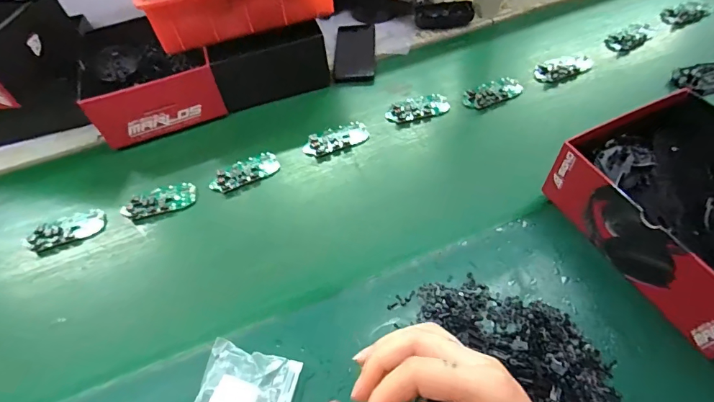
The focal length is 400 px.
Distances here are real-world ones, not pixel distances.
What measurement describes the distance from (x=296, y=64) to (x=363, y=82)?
123 mm

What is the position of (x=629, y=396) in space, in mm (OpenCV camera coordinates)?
(251, 180, 374)

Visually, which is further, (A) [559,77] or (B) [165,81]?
(A) [559,77]

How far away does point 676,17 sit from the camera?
741 mm

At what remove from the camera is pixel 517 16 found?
30.94 inches

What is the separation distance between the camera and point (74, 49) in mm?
703

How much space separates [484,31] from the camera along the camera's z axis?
782 millimetres

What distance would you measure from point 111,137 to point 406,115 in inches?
17.90

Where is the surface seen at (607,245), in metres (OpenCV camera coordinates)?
(0.281, 0.050, 0.453)

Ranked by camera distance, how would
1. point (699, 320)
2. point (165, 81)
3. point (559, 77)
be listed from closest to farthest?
point (699, 320) → point (165, 81) → point (559, 77)

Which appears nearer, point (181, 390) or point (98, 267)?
point (181, 390)

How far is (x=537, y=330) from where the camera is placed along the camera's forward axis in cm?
41.1

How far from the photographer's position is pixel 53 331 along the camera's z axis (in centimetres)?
47.8

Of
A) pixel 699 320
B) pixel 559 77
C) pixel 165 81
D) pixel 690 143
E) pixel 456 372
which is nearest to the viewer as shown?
pixel 456 372

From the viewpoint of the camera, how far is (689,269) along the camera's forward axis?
36.9 centimetres

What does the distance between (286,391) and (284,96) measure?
47.5 centimetres

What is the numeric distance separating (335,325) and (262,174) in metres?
0.253

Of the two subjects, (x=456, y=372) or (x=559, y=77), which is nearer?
(x=456, y=372)

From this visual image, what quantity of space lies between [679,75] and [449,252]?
19.93 inches

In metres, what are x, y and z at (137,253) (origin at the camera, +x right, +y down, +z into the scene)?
(-0.290, 0.069, 0.534)

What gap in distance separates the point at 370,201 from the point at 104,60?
0.562 metres

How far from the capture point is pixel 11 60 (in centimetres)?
65.1

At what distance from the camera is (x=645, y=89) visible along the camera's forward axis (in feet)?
2.077
